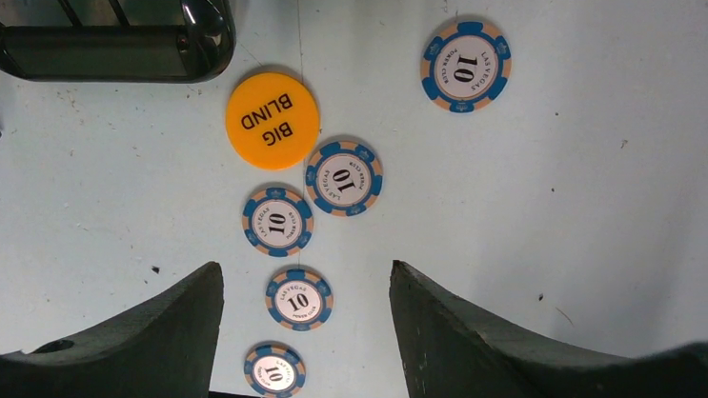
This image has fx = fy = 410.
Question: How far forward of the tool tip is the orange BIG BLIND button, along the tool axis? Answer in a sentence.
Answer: The orange BIG BLIND button lies ahead of the gripper tips, along the gripper axis, by 9 centimetres.

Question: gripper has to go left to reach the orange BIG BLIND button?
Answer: Yes.

